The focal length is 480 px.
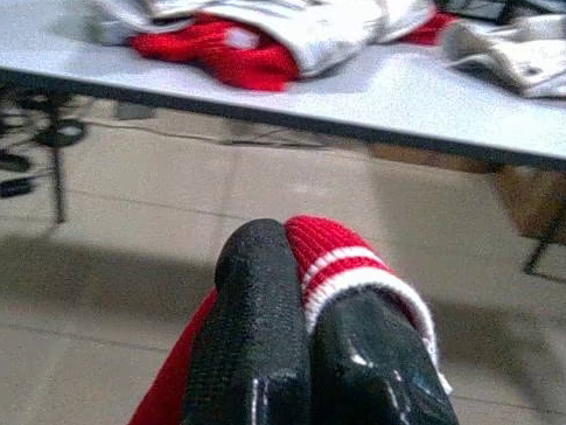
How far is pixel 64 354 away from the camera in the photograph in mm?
949

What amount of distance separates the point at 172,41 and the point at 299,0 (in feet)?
0.49

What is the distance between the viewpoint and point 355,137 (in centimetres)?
43.8

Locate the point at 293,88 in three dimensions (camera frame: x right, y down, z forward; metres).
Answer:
(0.010, -0.127, 0.486)

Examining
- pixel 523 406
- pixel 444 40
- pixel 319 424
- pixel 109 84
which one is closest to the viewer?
pixel 319 424

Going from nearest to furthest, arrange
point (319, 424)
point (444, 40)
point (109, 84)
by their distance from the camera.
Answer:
point (319, 424) < point (109, 84) < point (444, 40)

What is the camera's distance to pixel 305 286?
70 millimetres

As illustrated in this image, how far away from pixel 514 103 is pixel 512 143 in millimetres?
134

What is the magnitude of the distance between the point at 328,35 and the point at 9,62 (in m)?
0.31

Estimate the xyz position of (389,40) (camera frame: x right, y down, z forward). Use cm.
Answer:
(15.5, -25.3, 70.3)

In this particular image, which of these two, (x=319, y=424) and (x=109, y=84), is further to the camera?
(x=109, y=84)

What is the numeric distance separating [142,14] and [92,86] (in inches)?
4.97

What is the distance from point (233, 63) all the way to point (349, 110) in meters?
0.12

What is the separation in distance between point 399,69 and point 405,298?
58.8 cm

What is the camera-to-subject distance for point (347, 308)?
0.216 feet

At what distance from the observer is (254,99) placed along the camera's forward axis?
1.432 ft

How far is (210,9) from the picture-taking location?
0.49 metres

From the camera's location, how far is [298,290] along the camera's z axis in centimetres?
6.9

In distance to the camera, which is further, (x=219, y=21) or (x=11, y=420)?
(x=11, y=420)

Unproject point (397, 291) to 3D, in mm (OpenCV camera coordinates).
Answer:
(17, 12, 71)

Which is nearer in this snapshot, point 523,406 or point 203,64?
point 203,64

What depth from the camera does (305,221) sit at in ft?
0.28

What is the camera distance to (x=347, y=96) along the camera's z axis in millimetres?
491
